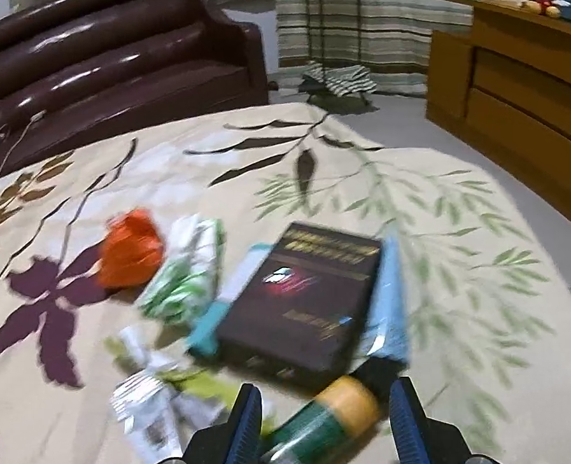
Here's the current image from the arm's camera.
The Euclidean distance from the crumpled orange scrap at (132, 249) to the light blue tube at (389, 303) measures 14.1 cm.
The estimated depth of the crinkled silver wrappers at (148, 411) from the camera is 14.0 cm.
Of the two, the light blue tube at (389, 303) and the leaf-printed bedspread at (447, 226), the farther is the leaf-printed bedspread.
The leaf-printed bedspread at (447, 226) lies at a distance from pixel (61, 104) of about 199.4 cm.
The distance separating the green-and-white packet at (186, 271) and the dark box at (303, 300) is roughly 6.8 cm.
